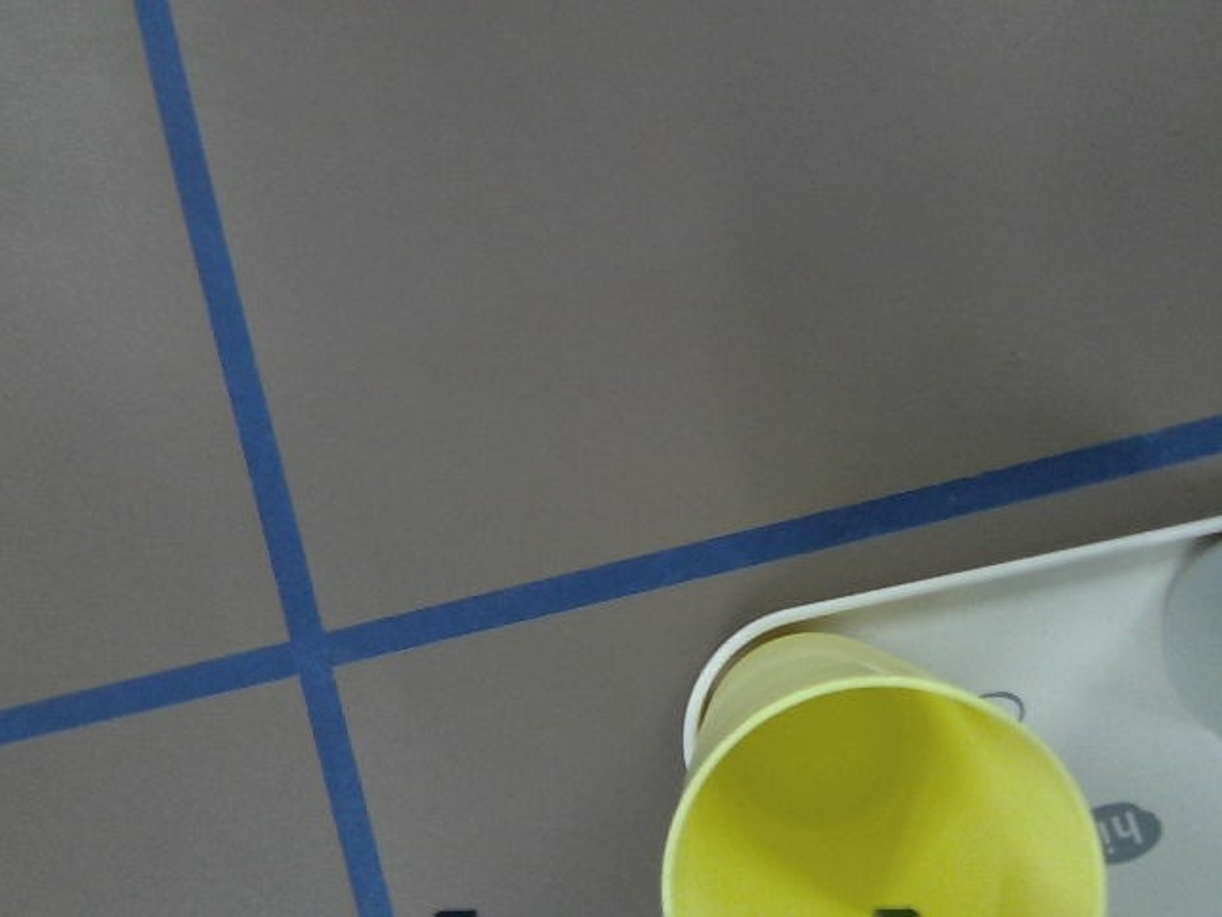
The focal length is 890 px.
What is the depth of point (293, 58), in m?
0.25
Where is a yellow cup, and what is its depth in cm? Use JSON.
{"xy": [860, 788], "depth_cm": 23.7}
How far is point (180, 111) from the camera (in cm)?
25.1
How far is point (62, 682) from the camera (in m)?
0.26
